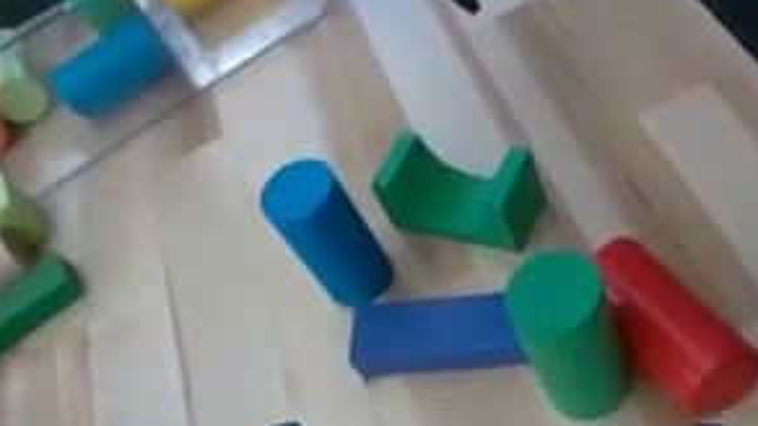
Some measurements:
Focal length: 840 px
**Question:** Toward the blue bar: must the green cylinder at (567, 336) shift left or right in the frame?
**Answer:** left

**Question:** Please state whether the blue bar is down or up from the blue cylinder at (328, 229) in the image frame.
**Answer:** down

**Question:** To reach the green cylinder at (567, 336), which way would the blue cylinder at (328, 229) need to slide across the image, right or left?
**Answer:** right

